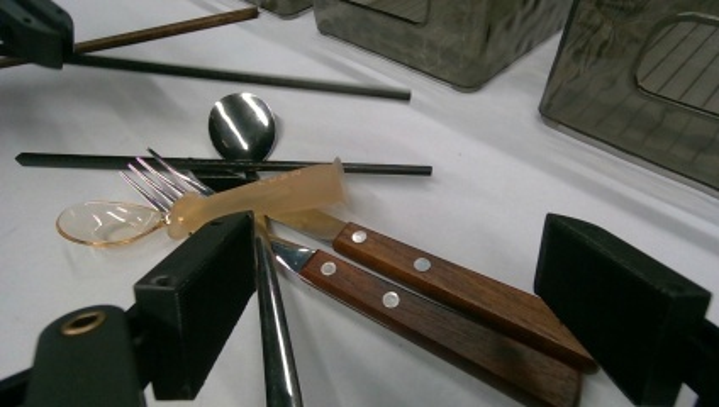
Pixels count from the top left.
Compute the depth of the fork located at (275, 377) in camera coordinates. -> 118 millimetres.
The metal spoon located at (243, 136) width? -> 36 millimetres.
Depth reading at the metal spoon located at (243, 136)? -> 200 millimetres.
